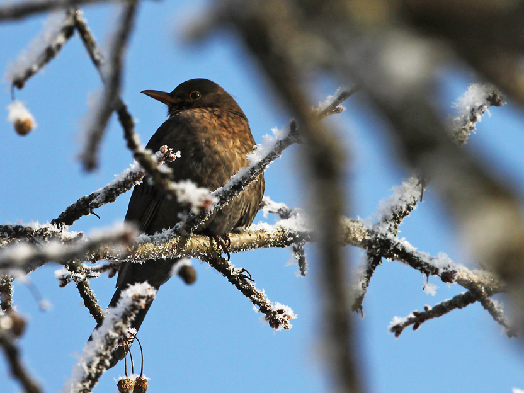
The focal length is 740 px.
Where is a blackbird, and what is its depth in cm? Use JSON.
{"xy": [200, 164], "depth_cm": 50.2}
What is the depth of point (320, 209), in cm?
20.5
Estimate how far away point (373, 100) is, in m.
0.20
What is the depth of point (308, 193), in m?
0.21
